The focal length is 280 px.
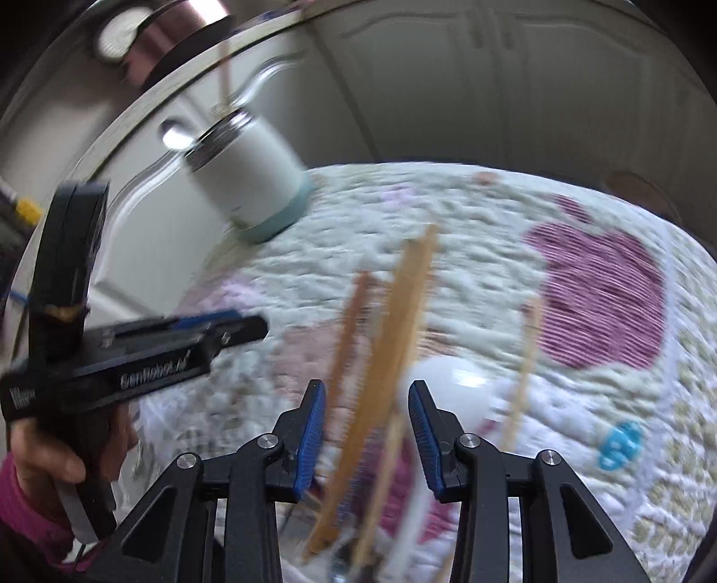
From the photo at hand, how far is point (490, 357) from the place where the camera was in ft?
0.486

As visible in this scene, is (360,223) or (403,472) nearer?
(403,472)

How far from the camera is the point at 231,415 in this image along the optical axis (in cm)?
19.7

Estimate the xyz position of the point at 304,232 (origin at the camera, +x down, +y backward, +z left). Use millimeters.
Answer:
(-82, -254, 55)

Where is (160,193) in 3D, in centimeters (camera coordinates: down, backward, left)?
(-22.0, -35.5, 35.3)

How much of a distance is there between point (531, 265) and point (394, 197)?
0.130 meters

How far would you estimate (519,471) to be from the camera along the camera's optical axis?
0.062 m

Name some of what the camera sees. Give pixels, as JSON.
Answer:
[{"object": "pink sleeve", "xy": [27, 516]}]

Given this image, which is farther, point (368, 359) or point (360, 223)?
point (360, 223)

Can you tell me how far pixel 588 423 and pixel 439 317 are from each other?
11.6 centimetres

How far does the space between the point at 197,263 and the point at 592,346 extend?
59.1 cm

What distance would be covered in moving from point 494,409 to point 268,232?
25.7 cm

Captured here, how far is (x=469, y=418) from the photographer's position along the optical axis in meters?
0.137

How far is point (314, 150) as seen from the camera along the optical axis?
2.084 ft

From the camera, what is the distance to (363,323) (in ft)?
0.616

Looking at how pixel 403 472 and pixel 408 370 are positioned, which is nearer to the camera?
pixel 403 472

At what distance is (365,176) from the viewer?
25.6 centimetres

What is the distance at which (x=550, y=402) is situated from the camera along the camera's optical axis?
12.2 centimetres
